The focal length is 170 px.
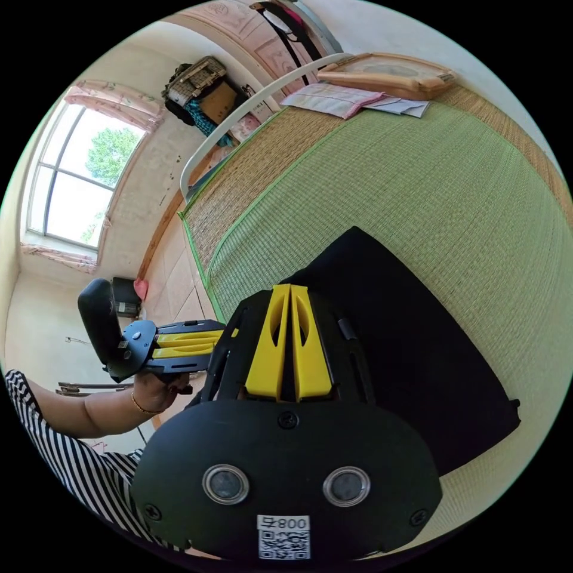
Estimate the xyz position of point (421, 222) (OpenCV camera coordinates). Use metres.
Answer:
(0.152, -0.081, 0.145)

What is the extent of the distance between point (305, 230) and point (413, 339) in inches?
7.11

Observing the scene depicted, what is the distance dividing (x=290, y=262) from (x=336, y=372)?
173 millimetres

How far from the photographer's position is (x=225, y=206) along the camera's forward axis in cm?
31.9

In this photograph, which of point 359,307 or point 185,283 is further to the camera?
point 185,283

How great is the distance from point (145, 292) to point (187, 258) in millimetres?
1517

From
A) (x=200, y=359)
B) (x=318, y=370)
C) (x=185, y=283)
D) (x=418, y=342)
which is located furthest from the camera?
(x=185, y=283)

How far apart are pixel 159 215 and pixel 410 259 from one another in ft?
9.416

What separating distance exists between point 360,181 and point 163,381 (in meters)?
0.345

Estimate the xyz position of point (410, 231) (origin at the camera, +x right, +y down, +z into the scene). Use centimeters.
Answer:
(13.8, -7.0, 15.1)

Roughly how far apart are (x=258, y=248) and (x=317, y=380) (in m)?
0.223

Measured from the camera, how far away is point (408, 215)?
0.153m

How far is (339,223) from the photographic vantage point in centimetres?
19.5

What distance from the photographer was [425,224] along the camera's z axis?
14.2 cm

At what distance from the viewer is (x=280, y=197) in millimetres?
247

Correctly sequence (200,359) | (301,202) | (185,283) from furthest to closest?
(185,283)
(301,202)
(200,359)

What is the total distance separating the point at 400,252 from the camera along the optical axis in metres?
0.155

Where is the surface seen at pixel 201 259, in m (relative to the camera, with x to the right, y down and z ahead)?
(-0.183, -0.072, 0.323)

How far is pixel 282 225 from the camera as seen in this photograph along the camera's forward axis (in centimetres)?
23.6

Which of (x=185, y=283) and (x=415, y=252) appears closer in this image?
(x=415, y=252)

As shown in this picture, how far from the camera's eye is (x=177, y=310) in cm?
143.7

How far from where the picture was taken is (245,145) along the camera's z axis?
0.340 m

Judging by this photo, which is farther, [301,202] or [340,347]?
[301,202]
